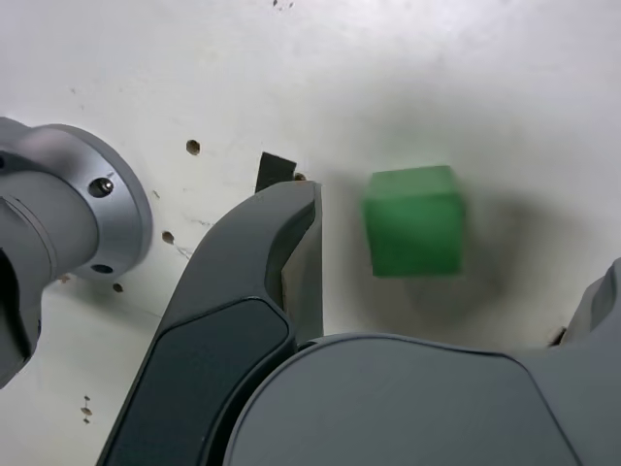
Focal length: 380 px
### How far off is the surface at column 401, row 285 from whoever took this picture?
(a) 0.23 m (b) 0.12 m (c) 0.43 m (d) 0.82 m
(a)

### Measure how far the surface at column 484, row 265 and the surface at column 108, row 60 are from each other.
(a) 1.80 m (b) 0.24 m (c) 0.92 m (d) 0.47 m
(b)

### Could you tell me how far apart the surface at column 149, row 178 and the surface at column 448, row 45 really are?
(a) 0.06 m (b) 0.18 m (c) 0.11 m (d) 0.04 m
(b)

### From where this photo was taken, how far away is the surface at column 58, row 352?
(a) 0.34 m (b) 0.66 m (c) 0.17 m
(a)

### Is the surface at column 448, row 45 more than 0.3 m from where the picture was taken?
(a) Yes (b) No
(b)

